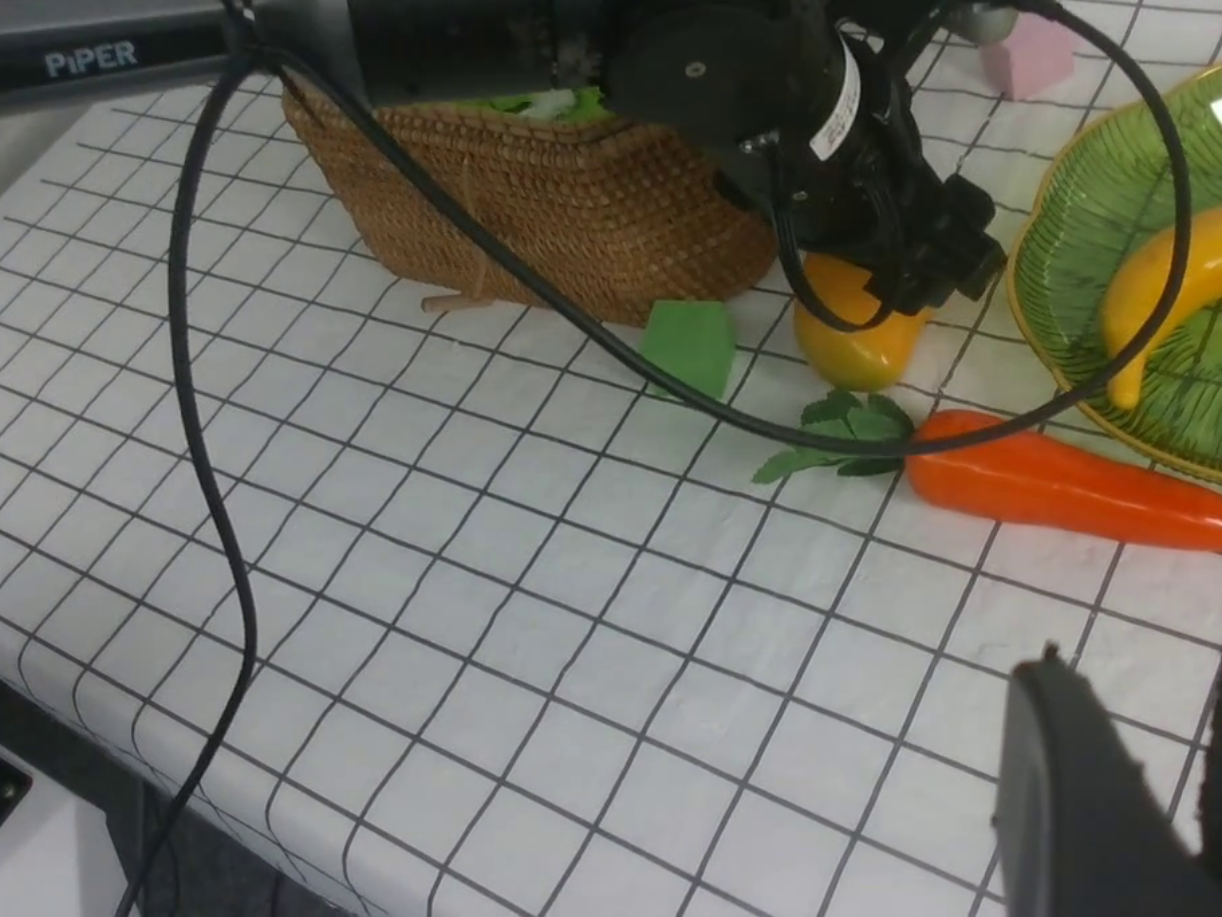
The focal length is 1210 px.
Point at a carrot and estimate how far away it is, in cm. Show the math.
Pixel: (1075, 495)
Edges: (1092, 535), (1105, 457)
Span in pixels = √((1105 - 1092)² + (535 - 457)²) = 79 px
Real span ≈ 3.2 cm
Distance = focal length · real span / span in pixels = 1210 · 3.2 / 79 = 49.0 cm
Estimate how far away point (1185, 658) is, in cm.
45.6
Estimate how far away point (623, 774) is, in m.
0.492
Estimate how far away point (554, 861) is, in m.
0.478
